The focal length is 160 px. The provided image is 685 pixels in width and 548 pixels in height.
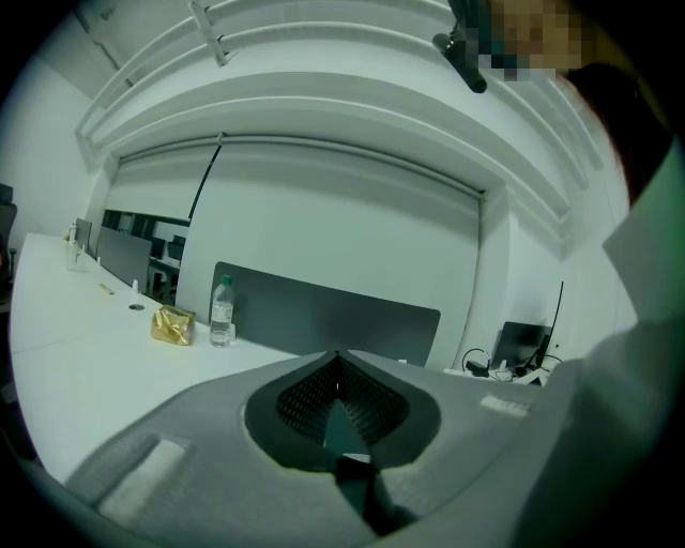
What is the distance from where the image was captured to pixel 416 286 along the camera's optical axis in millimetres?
795

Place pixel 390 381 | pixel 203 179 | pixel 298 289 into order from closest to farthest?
pixel 390 381 → pixel 298 289 → pixel 203 179

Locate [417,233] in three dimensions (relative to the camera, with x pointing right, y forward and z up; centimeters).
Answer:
(41.7, 80.5, 20.3)

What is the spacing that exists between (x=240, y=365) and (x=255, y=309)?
0.599 ft

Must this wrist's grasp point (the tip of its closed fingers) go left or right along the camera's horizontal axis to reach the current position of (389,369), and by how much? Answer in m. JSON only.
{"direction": "right", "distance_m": 0.019}

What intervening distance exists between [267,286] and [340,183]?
646mm

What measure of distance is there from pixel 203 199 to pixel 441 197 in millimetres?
1432

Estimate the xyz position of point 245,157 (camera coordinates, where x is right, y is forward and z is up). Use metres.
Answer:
(-0.575, 0.779, 0.695)

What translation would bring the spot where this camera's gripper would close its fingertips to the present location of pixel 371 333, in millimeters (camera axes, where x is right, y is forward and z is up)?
(97, 399, -151)

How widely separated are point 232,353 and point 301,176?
86.7 centimetres

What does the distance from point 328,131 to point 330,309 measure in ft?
3.03

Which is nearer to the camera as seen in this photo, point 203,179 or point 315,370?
point 315,370

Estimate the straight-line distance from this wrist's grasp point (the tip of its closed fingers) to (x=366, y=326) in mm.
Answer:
425

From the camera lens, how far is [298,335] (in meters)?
0.50

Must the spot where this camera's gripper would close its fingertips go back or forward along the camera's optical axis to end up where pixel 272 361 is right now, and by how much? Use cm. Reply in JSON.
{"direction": "forward", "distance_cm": 32.6}

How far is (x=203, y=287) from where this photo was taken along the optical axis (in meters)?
0.74

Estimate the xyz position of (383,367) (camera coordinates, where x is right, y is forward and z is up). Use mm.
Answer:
(25, 83, -56)

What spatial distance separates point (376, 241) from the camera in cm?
79.2

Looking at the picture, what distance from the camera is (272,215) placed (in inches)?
30.43

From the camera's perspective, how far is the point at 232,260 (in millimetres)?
755

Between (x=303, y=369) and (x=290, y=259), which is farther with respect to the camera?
(x=290, y=259)

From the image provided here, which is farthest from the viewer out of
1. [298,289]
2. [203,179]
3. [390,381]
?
[203,179]

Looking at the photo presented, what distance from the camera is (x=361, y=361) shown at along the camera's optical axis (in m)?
0.09

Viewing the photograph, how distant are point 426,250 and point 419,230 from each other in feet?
0.38

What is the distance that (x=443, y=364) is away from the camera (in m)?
0.79

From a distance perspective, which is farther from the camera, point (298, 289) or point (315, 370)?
point (298, 289)

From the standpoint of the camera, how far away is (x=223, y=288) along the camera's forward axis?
16.51 inches
